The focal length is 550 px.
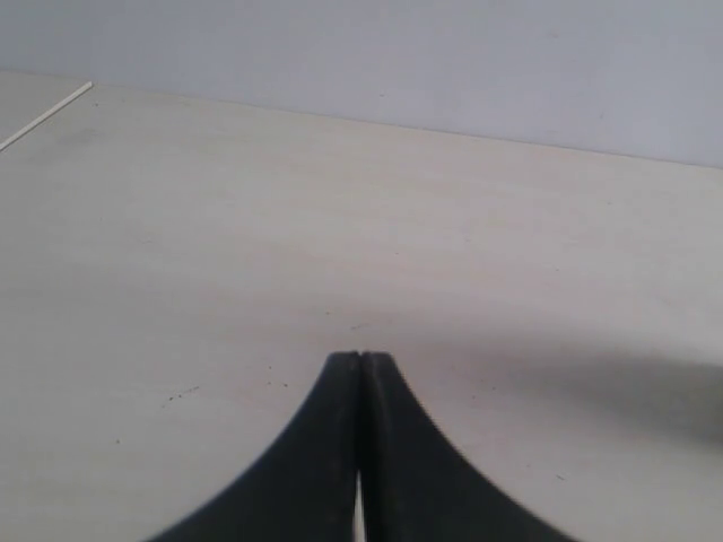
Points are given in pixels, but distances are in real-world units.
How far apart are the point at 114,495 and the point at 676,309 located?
39.9cm

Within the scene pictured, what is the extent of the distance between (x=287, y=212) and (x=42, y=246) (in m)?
0.189

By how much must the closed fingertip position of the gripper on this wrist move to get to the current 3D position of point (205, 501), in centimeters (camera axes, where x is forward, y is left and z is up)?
(15.4, 7.7, -9.3)

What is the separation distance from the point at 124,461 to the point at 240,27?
0.482m

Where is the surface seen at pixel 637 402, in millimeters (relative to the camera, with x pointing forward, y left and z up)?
(350, -174, -98)

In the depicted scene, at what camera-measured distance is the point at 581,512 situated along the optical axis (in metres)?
0.288

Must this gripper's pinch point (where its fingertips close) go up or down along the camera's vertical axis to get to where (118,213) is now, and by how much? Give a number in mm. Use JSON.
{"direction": "up", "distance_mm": 58}

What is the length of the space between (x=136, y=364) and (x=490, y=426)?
0.214 m

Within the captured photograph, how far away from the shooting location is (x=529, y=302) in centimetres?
42.0

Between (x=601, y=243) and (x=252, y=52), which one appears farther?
(x=252, y=52)

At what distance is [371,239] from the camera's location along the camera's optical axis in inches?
18.37

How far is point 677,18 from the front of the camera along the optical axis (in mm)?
569

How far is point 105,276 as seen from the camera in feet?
1.307

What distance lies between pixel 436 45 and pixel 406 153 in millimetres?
121

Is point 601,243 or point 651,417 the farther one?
point 601,243

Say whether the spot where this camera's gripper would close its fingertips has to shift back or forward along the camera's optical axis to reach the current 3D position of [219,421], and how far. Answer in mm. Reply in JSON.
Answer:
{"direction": "forward", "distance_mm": 191}

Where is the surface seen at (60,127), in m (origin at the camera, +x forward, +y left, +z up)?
(0.577, 0.307, 0.122)

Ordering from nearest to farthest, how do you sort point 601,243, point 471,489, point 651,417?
point 471,489 → point 651,417 → point 601,243

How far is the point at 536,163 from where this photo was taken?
2.022 feet

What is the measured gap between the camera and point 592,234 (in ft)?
1.656

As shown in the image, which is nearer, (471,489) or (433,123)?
(471,489)

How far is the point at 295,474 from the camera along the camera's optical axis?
0.238ft

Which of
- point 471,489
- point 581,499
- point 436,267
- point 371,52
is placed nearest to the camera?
point 471,489

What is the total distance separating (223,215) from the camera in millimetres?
475

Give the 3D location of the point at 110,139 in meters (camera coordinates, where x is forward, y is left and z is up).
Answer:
(0.567, 0.252, 0.107)

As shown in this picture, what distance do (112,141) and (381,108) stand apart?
29.5cm

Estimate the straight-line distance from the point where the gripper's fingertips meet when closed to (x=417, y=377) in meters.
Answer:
0.239
